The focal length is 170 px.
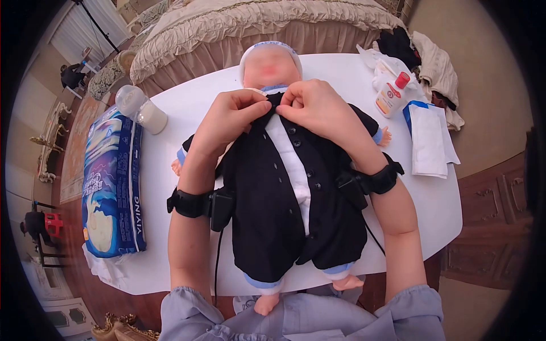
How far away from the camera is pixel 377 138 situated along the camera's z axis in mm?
293

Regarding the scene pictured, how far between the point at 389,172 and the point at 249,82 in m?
0.267

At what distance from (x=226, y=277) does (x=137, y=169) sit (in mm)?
326

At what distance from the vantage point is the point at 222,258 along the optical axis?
30.8 cm

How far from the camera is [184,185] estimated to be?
0.206 m

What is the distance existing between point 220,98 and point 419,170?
39.1 cm

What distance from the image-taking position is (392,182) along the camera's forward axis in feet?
0.644

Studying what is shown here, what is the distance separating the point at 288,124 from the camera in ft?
0.788

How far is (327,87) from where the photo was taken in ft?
0.630

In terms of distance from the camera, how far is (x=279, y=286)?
0.246m

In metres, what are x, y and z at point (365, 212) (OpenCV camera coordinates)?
(0.181, 0.079, 0.299)

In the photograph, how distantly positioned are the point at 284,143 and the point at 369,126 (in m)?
0.190

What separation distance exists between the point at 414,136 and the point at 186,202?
449mm

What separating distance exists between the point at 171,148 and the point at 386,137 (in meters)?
0.490

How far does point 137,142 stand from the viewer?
347mm

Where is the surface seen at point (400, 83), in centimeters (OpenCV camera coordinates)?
(25.0, -17.4, 23.9)

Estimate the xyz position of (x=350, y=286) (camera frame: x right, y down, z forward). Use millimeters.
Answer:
(137, 204, 238)

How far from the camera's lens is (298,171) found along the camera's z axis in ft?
0.750
